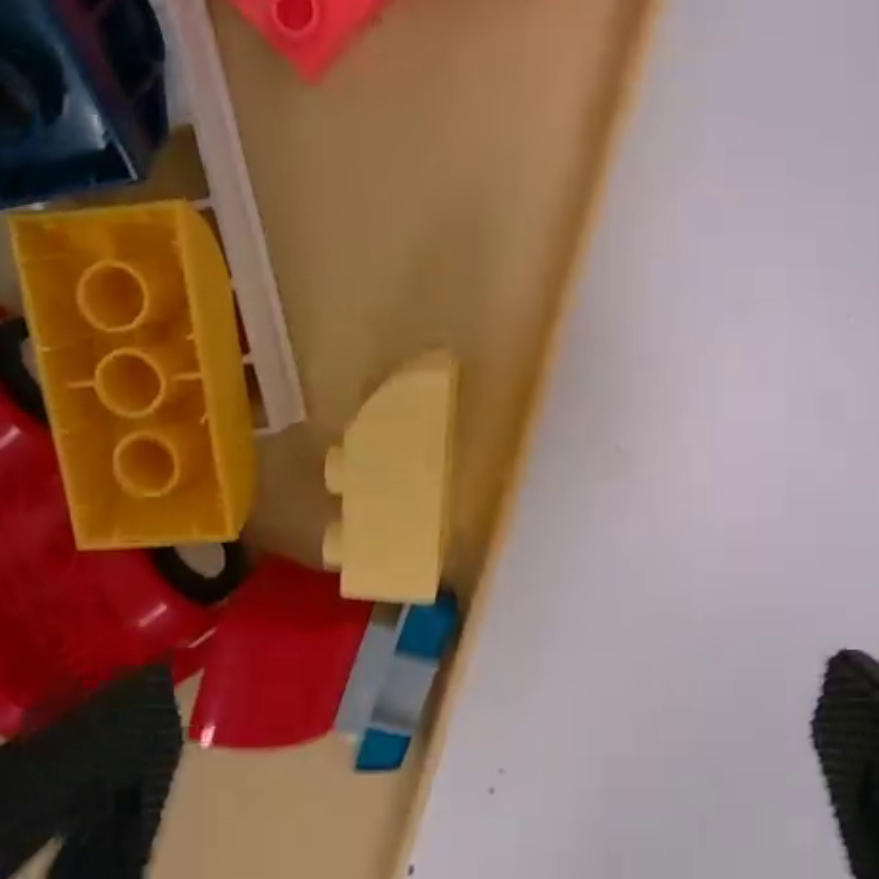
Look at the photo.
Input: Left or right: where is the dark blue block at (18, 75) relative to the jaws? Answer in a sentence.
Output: For alignment with the dark blue block at (18, 75), the direction of travel is left.
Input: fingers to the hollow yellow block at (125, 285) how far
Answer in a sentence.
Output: The distance from the fingertips to the hollow yellow block at (125, 285) is 10.6 cm.
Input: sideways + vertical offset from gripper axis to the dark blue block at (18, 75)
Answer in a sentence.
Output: The alignment correction needed for the dark blue block at (18, 75) in the gripper's own frame is 7.3 cm left and 7.1 cm up.
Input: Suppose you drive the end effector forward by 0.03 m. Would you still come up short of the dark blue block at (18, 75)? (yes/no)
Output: Yes
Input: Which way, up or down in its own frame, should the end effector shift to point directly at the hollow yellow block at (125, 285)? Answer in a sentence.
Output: To aim directly at the hollow yellow block at (125, 285), the end effector must shift, in its own frame, up.
